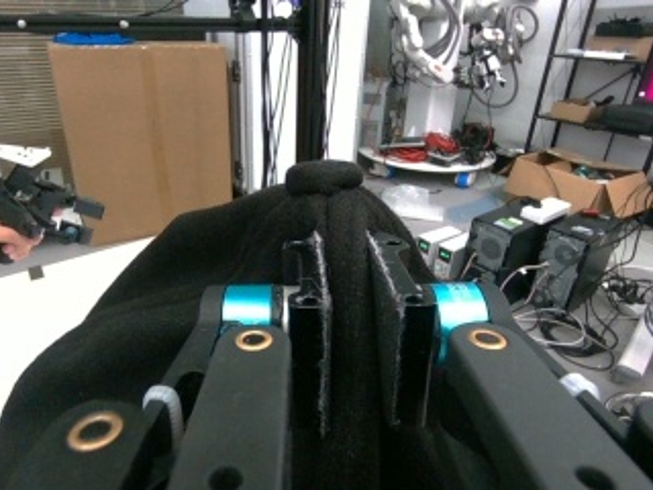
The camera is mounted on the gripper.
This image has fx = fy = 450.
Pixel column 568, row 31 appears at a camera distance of 295 centimetres.
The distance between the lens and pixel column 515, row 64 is 313 centimetres.
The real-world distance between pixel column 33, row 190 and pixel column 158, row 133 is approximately 140 centimetres.
